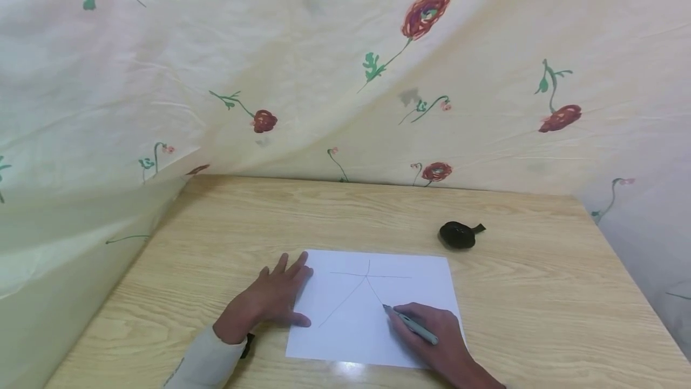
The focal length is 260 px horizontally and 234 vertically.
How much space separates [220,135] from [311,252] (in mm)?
362

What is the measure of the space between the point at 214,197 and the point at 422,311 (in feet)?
1.846

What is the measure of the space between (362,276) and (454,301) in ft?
0.571

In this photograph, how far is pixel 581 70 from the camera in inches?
16.63

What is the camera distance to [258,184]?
2.299 ft

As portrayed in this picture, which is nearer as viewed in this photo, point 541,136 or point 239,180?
point 541,136

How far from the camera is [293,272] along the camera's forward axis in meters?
0.478

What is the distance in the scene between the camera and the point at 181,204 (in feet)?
2.134

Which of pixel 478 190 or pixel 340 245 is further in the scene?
pixel 478 190

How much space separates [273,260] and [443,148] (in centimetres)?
46.8

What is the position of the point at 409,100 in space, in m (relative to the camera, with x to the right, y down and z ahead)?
(0.146, -0.208, 0.510)

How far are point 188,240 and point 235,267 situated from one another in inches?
5.55

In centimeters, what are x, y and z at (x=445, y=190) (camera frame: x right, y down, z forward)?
(27.7, -1.2, 65.4)

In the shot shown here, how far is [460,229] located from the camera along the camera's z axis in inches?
21.59

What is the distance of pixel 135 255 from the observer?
0.554 metres

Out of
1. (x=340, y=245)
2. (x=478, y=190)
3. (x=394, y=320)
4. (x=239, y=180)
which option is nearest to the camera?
(x=394, y=320)

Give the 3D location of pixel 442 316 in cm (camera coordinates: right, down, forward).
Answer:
(15.7, 19.9, 37.8)

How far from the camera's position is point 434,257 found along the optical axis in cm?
52.9

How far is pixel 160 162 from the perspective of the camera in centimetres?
49.7

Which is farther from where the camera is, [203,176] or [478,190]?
[203,176]

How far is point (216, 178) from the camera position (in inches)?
28.59

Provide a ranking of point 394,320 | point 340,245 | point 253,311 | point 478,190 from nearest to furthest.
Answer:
point 253,311
point 394,320
point 340,245
point 478,190

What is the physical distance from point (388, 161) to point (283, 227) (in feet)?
1.028
